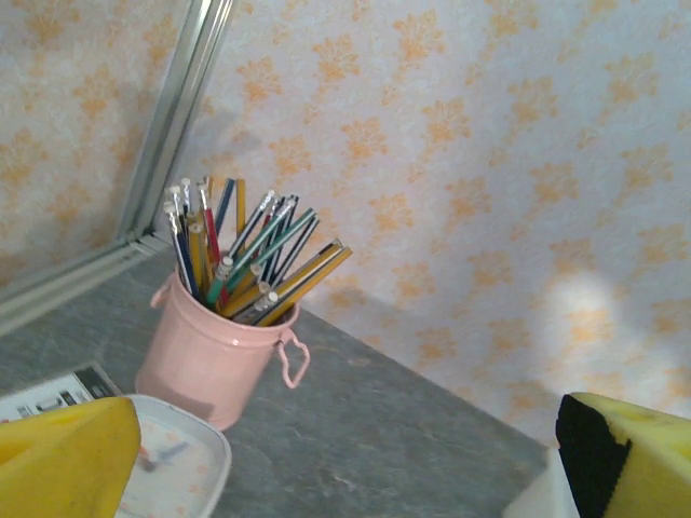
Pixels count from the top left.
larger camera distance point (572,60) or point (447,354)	point (447,354)
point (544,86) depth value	453 mm
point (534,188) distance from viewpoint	488 mm
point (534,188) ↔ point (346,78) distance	252 mm
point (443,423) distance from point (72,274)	433 mm
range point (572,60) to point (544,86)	35 mm
